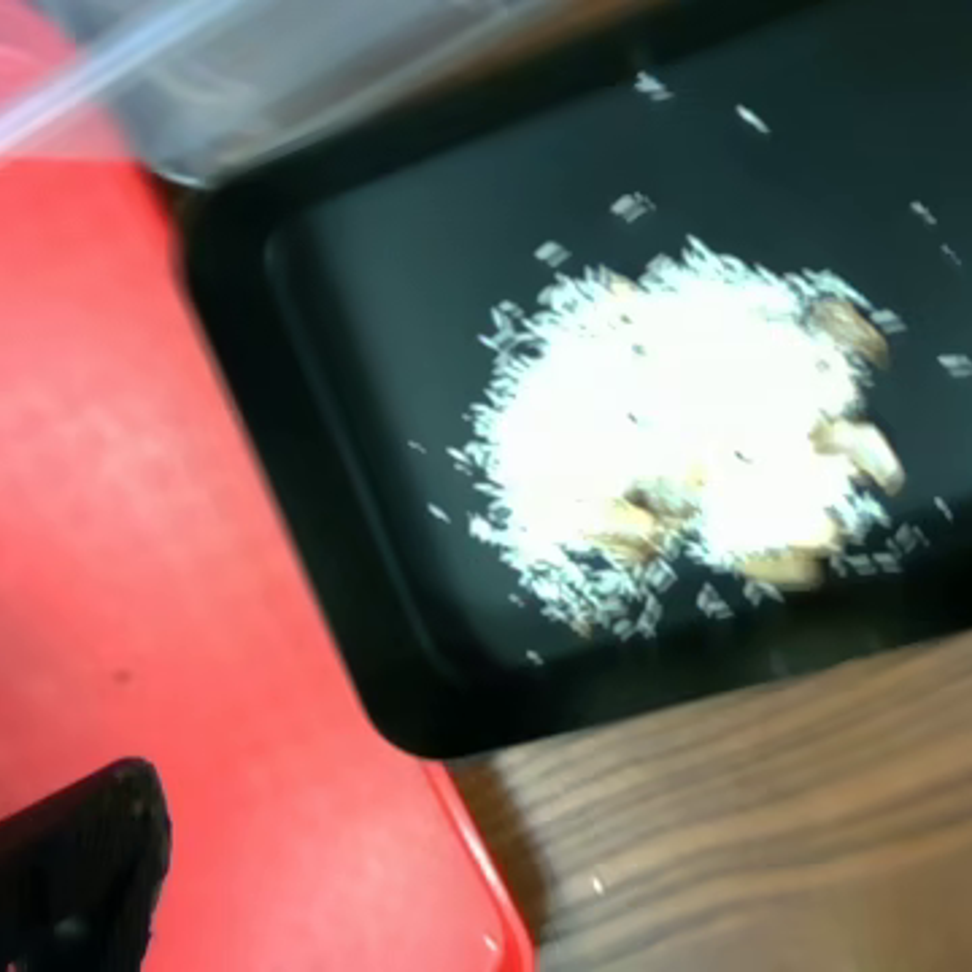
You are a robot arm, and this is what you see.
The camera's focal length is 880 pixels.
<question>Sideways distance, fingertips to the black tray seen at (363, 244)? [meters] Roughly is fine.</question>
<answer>left by 0.07 meters</answer>
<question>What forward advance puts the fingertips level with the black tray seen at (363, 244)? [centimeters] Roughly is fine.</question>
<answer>about 21 centimeters</answer>
